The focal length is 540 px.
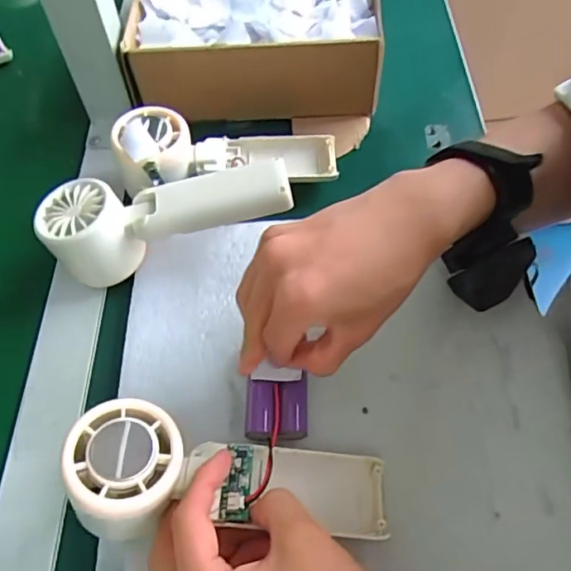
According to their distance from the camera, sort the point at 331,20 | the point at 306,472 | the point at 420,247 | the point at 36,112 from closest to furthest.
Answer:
the point at 420,247 → the point at 306,472 → the point at 331,20 → the point at 36,112

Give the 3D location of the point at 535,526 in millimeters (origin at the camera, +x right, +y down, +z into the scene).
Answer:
(130, 125, 281)

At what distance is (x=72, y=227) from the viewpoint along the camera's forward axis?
0.340 m

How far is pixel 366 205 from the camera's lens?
0.932ft

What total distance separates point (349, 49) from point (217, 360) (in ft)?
0.828

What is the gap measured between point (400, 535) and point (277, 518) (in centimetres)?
7.6

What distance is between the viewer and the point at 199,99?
1.467ft

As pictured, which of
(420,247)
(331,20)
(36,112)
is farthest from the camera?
(36,112)

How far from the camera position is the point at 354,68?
42.4 cm

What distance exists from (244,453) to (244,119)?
0.960 ft

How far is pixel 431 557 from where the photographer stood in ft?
0.910

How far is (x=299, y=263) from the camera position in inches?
10.03

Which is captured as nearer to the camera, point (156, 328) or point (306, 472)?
point (306, 472)

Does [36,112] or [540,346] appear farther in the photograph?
[36,112]

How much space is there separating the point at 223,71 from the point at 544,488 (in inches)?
14.14

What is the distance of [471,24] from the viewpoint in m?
0.872

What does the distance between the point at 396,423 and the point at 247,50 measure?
287 millimetres

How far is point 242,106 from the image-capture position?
1.488ft

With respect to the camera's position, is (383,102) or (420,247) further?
(383,102)

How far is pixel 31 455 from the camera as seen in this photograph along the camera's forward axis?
0.320 meters

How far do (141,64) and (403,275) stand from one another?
0.925ft

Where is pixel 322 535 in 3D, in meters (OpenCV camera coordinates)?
(0.016, 0.109, 0.236)

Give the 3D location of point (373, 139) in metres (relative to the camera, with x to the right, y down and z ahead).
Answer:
(0.074, -0.123, 0.455)
